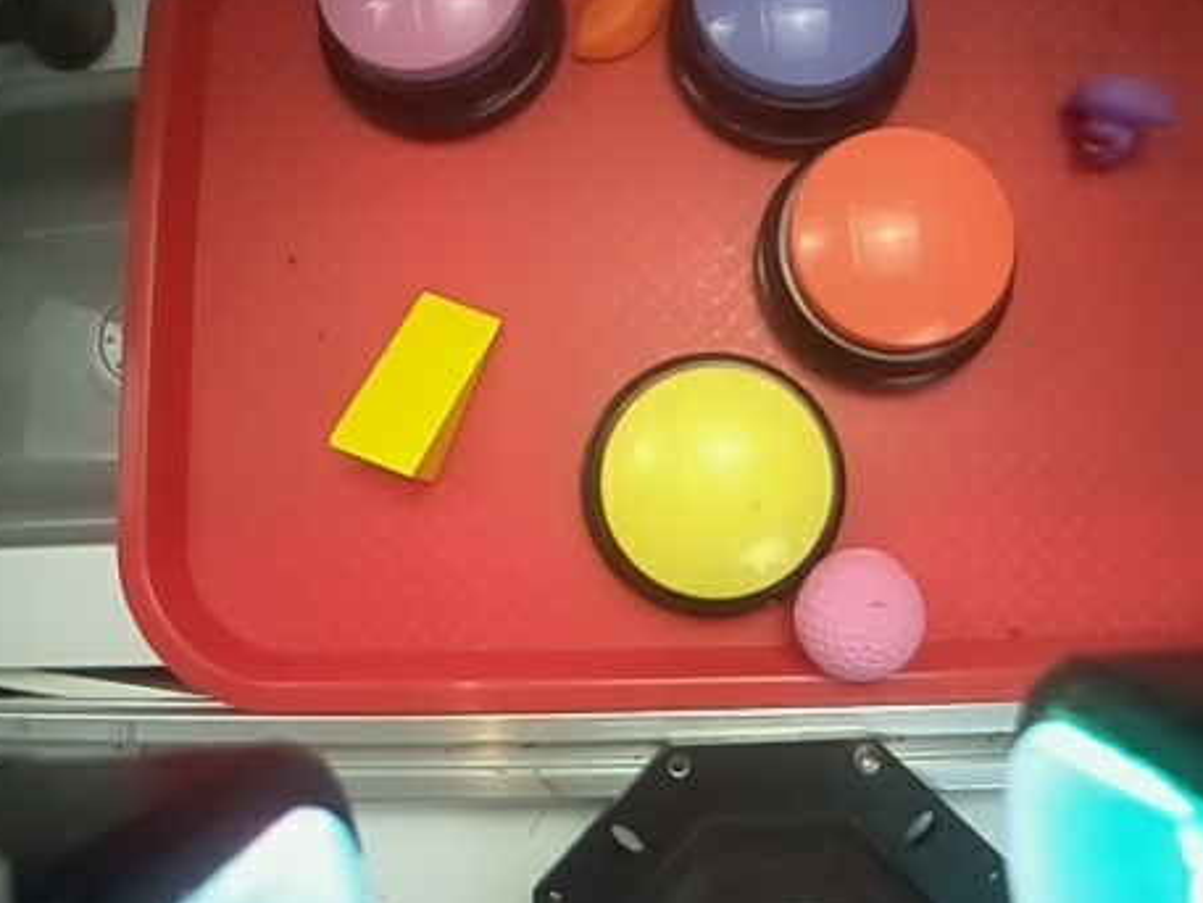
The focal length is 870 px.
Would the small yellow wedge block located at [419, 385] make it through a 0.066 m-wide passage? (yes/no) yes
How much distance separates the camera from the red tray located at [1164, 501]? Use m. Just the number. 0.297
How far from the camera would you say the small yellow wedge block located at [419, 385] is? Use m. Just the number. 0.282
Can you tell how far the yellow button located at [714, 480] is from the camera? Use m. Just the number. 0.264
